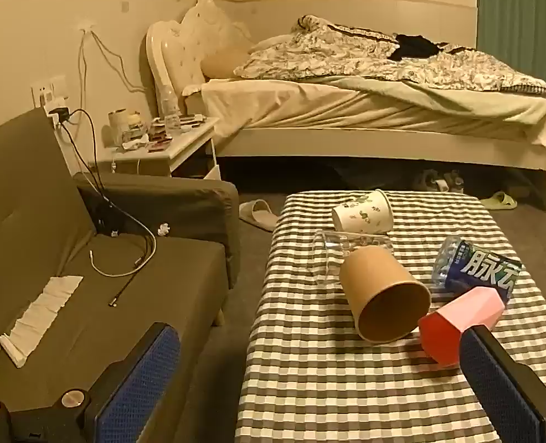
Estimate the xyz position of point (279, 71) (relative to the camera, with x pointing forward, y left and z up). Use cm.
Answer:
(154.8, -1.5, 72.8)

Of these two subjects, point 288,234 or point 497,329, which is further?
point 288,234

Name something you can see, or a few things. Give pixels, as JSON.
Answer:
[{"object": "clear cup", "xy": [331, 249]}]

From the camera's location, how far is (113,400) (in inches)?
2.92

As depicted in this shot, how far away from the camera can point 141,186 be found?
0.965 meters

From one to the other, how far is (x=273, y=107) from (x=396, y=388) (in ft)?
4.662

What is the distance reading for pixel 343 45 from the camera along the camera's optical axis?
1823 millimetres

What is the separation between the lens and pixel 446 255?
1.264 ft

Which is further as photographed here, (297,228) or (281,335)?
(297,228)

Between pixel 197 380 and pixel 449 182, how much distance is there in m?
1.470

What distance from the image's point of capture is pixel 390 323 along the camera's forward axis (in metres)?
0.367

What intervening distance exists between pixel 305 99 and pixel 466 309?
1.344 m

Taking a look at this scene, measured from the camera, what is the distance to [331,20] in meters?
2.525

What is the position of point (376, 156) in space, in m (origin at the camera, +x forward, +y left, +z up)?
(1.510, -0.476, 0.306)

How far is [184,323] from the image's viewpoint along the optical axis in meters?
0.700

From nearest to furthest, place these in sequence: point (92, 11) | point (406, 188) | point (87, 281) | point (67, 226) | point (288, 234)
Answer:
point (288, 234), point (87, 281), point (67, 226), point (92, 11), point (406, 188)

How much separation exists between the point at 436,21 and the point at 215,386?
3044 millimetres

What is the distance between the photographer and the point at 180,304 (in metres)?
0.739
